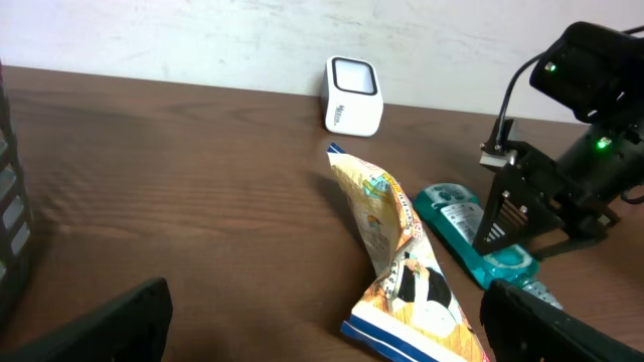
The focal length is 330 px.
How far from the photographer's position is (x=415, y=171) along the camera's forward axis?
477mm

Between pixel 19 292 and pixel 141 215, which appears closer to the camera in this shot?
pixel 19 292

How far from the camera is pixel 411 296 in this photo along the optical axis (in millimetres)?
202

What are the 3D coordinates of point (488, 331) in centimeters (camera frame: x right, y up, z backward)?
(4.6, -4.2, -9.1)

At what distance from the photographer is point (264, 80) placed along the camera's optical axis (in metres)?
0.579

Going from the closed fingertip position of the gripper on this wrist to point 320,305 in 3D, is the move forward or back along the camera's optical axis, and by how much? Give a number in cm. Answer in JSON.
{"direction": "forward", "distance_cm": 17.5}

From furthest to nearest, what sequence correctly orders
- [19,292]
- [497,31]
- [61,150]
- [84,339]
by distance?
[497,31]
[61,150]
[19,292]
[84,339]

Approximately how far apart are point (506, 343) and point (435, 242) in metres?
0.292

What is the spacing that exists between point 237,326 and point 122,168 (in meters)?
0.224

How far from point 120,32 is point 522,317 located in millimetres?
594

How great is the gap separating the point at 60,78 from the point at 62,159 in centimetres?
21.3

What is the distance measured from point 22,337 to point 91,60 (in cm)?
43.9

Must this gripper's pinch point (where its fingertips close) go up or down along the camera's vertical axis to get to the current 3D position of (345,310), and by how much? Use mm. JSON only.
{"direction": "down", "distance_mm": 73}

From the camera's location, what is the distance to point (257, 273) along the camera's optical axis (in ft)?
0.925

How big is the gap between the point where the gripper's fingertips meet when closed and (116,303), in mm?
52

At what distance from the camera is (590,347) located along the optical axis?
0.057 meters

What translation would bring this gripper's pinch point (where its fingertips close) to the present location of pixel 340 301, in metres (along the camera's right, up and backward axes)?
(0.015, -0.068, -0.182)

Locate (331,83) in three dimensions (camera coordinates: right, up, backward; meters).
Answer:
(0.011, 0.149, -0.497)

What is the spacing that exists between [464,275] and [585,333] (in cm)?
29.4

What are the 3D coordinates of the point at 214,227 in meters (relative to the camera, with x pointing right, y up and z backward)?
(-0.105, -0.044, -0.312)

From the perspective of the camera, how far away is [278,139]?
1.533 feet

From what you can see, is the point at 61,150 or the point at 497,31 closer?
the point at 61,150

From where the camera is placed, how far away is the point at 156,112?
0.456 metres

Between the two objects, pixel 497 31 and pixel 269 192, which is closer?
pixel 269 192

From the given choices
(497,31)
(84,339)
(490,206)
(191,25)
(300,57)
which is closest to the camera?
(84,339)

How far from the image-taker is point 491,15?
60.9 cm

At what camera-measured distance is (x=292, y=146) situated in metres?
0.460
